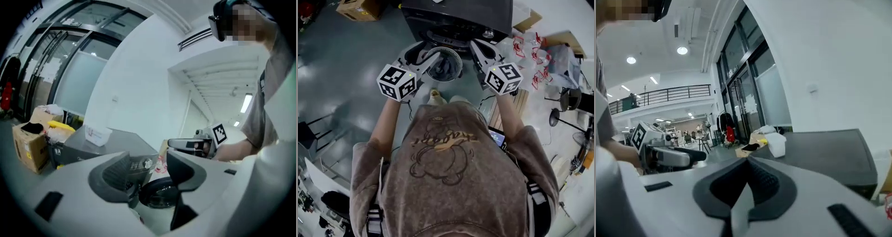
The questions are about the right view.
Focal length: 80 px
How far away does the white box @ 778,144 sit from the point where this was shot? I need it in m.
0.370 metres.
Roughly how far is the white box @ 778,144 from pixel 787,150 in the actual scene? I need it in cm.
10.6 centimetres.
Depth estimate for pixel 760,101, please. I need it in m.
2.080 metres.
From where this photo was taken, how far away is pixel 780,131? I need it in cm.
166.4 centimetres.
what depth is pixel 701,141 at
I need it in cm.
314.3 centimetres.
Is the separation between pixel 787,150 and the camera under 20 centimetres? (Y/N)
N.
